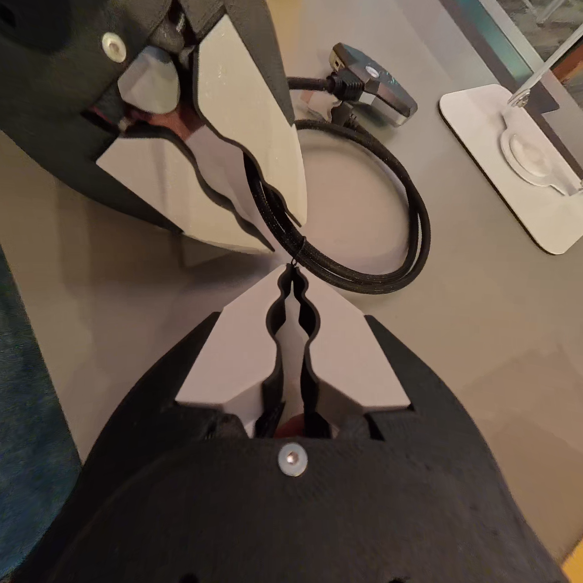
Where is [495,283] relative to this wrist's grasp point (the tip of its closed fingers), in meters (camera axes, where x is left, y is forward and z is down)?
(-0.191, 0.078, 0.007)

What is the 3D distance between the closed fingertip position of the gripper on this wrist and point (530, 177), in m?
0.333

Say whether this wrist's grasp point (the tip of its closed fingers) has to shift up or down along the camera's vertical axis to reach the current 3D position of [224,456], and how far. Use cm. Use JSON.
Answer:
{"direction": "down", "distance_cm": 4.8}

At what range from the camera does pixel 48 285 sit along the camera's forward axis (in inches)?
5.17

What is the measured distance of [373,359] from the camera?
3.00 inches

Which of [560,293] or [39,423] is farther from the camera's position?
[560,293]

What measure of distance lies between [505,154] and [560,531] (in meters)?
0.354

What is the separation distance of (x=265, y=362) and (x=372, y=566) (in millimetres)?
47

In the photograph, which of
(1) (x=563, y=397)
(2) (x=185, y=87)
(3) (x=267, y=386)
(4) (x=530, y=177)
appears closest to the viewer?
(3) (x=267, y=386)

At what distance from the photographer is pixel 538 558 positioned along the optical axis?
41 mm

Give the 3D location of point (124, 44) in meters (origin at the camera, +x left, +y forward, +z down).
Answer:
(0.050, 0.073, -0.074)

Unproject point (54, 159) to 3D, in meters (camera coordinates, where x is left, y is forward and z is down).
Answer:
(0.084, 0.087, -0.047)

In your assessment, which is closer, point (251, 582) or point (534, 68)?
point (251, 582)

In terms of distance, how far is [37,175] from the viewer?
0.145 meters

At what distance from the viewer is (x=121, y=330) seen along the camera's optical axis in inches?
5.32

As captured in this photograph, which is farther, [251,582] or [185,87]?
[185,87]

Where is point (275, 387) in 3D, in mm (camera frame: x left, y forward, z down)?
(5, 75, 29)

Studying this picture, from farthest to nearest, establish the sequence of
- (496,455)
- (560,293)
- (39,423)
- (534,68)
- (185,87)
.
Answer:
(534,68) → (560,293) → (496,455) → (39,423) → (185,87)

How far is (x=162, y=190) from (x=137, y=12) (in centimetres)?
5.2

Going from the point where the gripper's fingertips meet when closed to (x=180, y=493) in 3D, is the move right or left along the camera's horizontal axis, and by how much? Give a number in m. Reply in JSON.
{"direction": "left", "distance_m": 0.021}

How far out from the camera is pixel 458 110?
0.958ft

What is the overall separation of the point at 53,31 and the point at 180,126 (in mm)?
46

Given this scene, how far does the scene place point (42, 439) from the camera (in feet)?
0.484

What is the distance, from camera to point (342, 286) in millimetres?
154

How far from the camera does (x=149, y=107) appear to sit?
0.303ft

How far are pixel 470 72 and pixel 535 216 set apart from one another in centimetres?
22.7

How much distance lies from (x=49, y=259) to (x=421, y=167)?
30.8 cm
